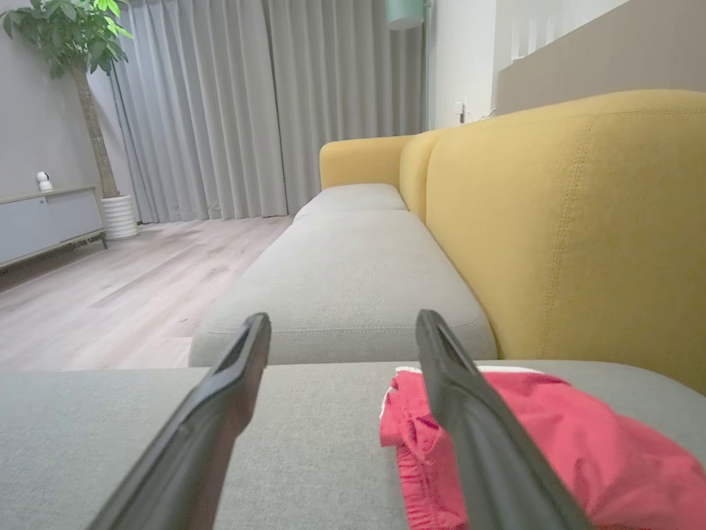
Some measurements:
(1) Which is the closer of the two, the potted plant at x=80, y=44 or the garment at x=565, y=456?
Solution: garment
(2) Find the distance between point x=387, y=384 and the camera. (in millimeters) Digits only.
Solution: 401
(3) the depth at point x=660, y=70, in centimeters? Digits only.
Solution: 72.4
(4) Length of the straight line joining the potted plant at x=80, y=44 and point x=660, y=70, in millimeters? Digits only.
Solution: 3621
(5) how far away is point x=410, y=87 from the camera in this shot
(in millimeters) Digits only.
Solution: 3580
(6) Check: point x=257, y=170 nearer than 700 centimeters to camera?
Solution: yes
